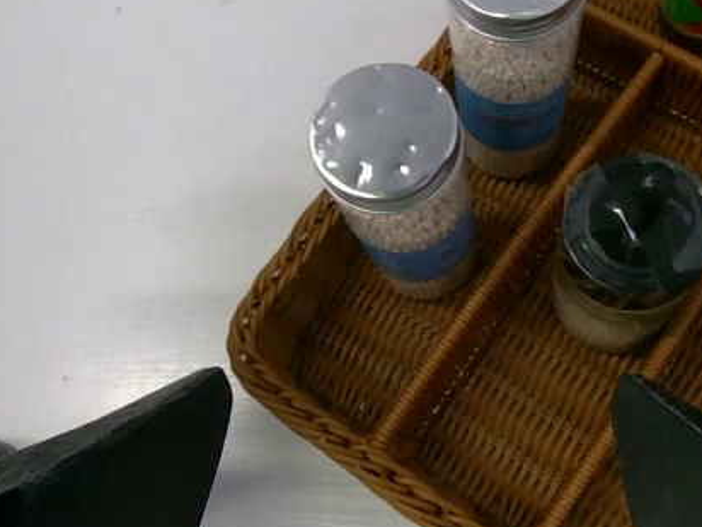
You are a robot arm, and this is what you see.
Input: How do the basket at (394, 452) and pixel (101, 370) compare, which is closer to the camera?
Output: The basket at (394, 452)
